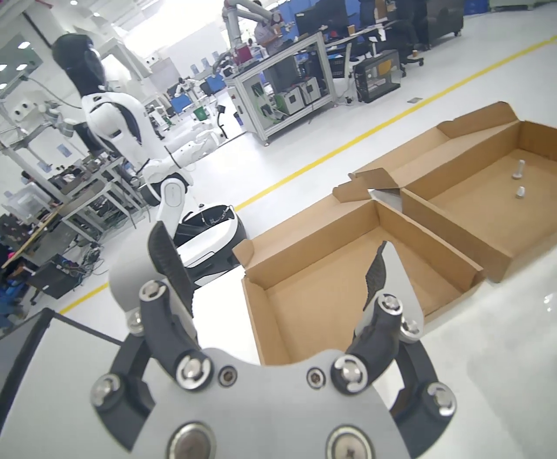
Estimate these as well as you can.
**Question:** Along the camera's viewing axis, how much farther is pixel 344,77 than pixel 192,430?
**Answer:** Pixel 344,77 is farther by 8.8 feet.

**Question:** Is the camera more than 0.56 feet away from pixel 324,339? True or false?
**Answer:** true

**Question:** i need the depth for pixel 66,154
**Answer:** It's about 12.9 feet away.

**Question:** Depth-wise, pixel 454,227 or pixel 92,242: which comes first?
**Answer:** I'd say pixel 454,227.

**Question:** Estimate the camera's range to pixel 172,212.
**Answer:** Looks like 4.4 feet.

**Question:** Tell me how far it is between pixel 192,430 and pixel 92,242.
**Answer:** roughly 14.5 feet

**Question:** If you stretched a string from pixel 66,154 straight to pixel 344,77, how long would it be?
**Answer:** Roughly 17.4 feet in a straight line.

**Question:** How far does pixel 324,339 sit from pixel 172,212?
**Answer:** Roughly 4.2 feet in a straight line.

